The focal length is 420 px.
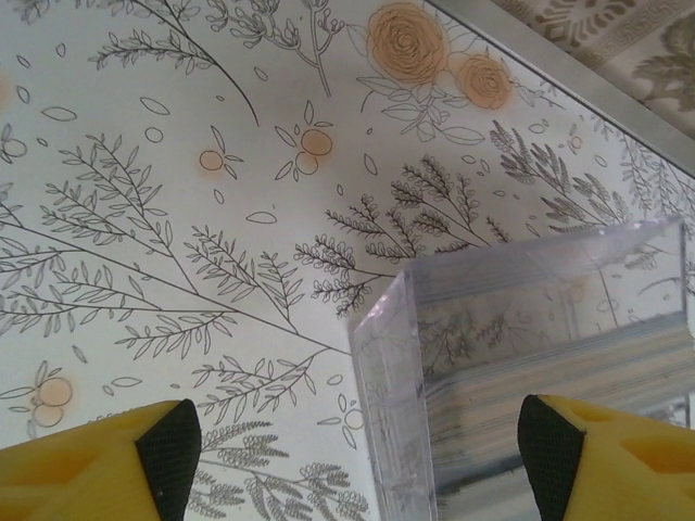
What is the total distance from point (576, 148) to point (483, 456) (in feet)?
0.504

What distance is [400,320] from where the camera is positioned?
17.5cm

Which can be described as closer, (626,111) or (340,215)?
(340,215)

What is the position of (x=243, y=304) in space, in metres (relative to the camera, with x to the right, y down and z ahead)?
(-0.041, 0.017, 0.162)

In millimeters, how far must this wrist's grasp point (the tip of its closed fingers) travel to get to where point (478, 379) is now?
74

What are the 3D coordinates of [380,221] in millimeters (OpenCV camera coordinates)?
(12, -17, 179)

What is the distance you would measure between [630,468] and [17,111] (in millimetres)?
199

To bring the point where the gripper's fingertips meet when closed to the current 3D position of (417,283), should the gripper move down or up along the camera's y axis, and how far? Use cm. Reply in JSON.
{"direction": "up", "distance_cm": 2.5}

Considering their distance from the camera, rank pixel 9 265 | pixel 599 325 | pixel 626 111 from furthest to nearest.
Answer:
pixel 626 111
pixel 599 325
pixel 9 265

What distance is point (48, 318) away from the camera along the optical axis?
14.4cm

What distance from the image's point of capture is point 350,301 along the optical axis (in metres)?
0.173

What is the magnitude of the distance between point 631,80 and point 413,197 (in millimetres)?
155

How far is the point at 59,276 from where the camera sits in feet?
0.481

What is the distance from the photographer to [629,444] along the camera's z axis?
0.069 m

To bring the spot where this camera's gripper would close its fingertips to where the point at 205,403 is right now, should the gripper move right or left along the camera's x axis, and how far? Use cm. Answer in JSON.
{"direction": "left", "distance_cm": 5.5}

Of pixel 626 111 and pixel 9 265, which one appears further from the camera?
pixel 626 111

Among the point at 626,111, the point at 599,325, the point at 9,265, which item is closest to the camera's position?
the point at 9,265

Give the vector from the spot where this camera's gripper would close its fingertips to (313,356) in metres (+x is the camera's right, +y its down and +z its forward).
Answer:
(-0.017, 0.003, 0.073)

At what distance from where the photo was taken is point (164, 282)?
15.5cm

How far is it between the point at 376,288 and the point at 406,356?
0.031 m

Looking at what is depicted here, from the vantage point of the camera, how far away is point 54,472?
7.0 cm

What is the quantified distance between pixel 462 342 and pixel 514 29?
15.6 cm

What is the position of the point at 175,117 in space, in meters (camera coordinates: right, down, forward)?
(-0.067, -0.055, 0.161)

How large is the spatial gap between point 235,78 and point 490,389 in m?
0.155

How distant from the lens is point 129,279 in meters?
0.152

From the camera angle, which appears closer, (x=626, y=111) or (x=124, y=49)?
(x=124, y=49)

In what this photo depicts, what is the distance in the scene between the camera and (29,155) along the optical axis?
147 mm
